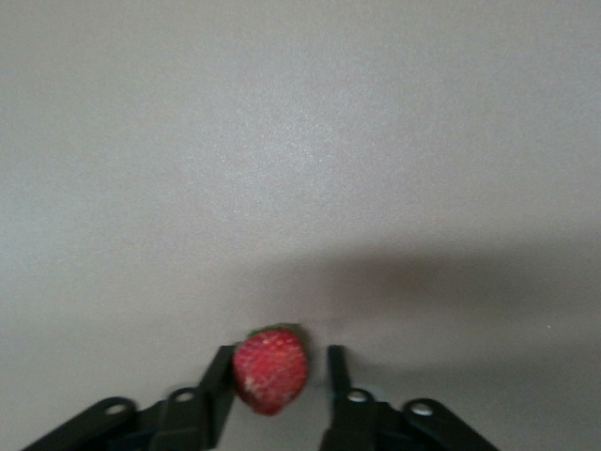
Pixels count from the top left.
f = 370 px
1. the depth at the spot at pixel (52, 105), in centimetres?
Looks like 16.7 cm.
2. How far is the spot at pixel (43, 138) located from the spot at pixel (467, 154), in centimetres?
I get 18.8 cm.
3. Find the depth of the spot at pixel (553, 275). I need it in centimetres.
Looks like 13.7 cm.
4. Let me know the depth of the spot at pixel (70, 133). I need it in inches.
Looks like 6.6 in.
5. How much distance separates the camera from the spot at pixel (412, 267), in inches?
Somewhere near 5.7 in.
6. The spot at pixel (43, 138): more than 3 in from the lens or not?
yes
